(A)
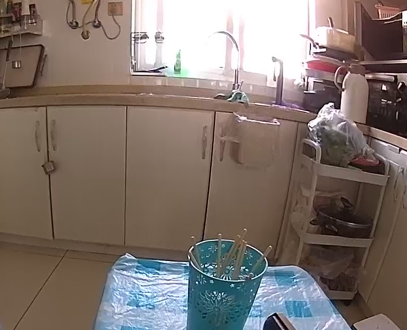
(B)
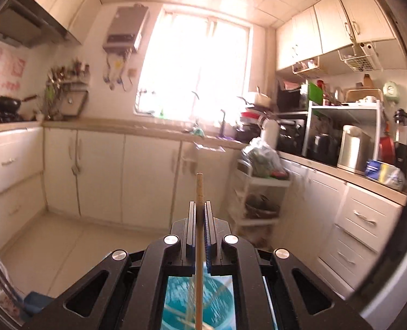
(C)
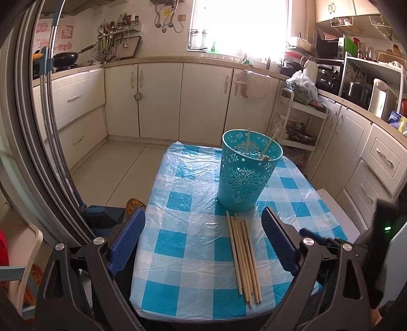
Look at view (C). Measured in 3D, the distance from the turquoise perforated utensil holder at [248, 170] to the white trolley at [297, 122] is 1.09 meters.
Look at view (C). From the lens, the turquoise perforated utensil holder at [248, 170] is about 0.27 meters away.
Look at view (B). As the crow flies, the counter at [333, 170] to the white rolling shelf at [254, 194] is 0.60 meters.
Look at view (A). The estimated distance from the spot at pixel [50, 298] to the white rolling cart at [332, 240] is 1.19 meters.
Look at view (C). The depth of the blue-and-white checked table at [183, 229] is 0.30 meters.
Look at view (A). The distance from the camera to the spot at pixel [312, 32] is 1.86 meters.
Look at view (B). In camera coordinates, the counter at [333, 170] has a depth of 0.69 meters.
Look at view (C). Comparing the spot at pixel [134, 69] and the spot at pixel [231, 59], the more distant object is the spot at pixel [231, 59].
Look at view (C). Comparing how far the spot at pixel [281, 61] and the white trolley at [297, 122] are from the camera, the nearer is the white trolley at [297, 122].
